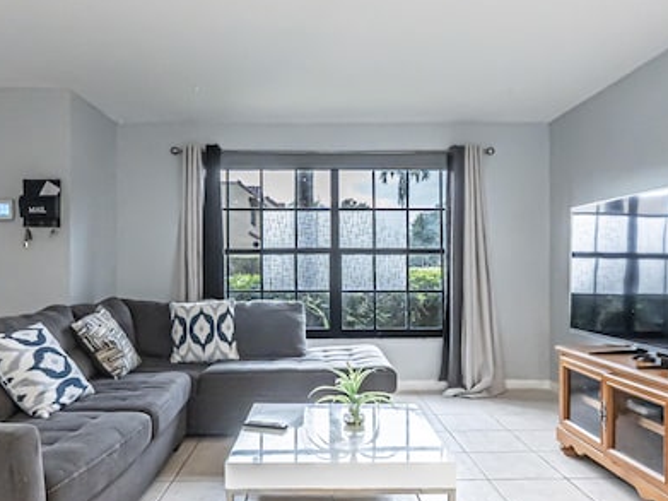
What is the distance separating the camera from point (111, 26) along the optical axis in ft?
10.3

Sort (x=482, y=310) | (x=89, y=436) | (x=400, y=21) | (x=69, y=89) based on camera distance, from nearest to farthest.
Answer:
1. (x=89, y=436)
2. (x=400, y=21)
3. (x=69, y=89)
4. (x=482, y=310)

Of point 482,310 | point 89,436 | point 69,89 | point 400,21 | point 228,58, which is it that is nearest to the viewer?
point 89,436

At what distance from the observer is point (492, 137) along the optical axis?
17.2 ft

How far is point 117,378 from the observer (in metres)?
3.58

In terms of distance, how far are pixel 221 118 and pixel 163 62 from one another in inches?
54.0

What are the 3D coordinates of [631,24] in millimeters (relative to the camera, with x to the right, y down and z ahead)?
(1531, -1161, 3140)

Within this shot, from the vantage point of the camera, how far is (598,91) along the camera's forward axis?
4.36 meters

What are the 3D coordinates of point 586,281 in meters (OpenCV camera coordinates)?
(1.50, 0.18, 3.60)

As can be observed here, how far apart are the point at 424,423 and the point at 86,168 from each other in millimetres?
3191

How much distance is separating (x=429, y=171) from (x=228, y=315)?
7.20 feet

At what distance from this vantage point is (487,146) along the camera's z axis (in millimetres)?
5243

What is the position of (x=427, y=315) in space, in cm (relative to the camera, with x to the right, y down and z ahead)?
(82, 57, 530)

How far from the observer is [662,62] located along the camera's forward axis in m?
3.59

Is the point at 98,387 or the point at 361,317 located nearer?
the point at 98,387

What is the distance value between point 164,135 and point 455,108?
2445mm

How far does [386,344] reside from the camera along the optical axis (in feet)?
17.1

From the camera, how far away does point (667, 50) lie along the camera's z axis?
3.51 meters

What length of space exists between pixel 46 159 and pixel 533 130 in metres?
3.92

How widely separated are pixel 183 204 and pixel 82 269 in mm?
998

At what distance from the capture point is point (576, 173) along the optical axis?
4.75m

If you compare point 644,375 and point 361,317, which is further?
point 361,317

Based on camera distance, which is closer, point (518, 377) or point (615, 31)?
point (615, 31)
